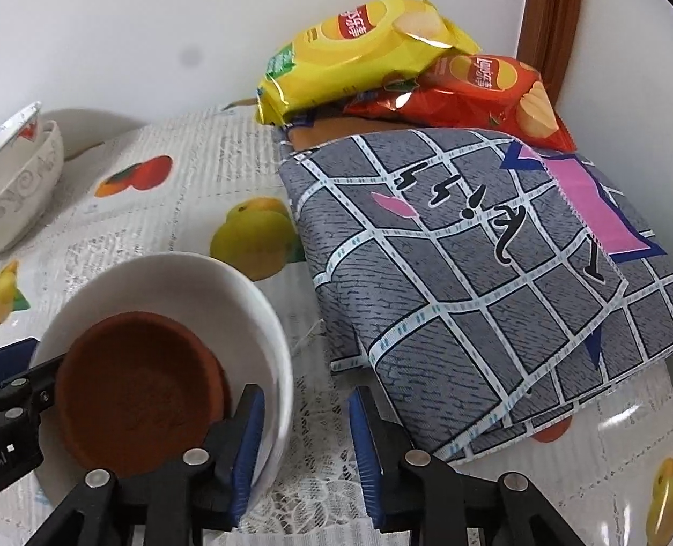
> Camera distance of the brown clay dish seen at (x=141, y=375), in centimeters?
10.9 centimeters or so.
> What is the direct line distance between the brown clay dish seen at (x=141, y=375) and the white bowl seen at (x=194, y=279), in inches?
Best guess: 1.8 inches.
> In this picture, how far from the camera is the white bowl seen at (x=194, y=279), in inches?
Close to 4.9 inches.
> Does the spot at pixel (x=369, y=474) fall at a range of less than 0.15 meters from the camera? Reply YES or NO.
YES.
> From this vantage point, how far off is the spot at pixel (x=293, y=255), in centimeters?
Depth: 19.8 centimeters.
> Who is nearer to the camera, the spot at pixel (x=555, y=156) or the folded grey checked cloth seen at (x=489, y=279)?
I'd say the folded grey checked cloth seen at (x=489, y=279).
